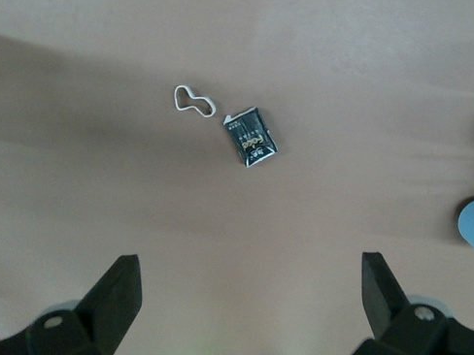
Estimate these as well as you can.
For alignment with the packet, the direction of travel is left.
Only counting the approach direction, the packet is forward of the fingertip plane by 38.0 cm.
